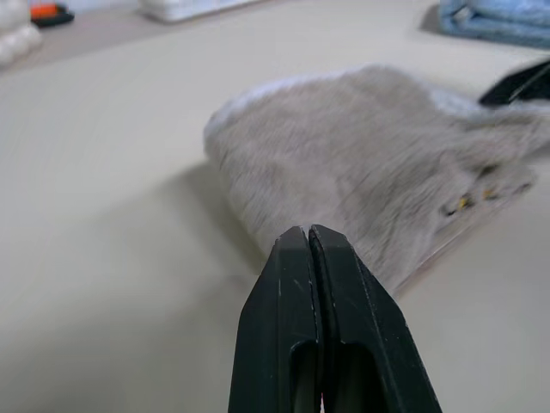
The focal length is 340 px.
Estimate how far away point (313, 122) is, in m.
0.160
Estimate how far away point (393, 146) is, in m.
0.157
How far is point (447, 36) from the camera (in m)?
0.390
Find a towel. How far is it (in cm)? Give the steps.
Location: (376, 155)
Edge pixels: (205, 136), (501, 206)
Span in pixels = √((501 − 205)² + (206 − 136)²) = 304 px
Physical span ≈ 14.6 cm
Depth = focal length × physical span ÷ span in pixels = 340 × 14.6 ÷ 304 = 16.3 cm
